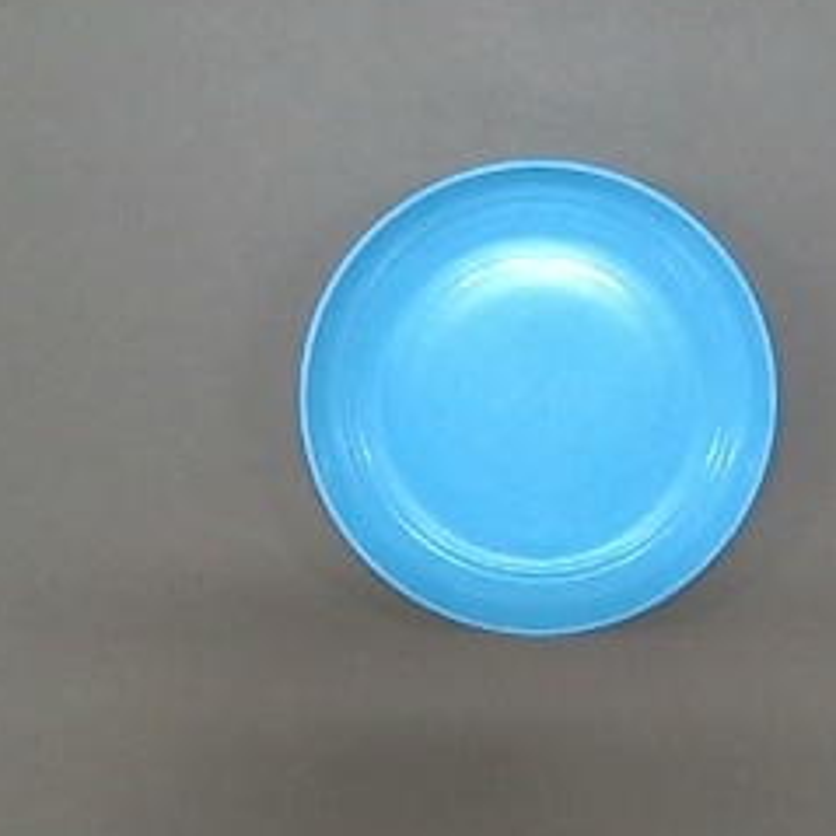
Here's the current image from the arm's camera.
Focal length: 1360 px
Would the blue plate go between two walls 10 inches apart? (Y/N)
Y.
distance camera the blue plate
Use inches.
22.8
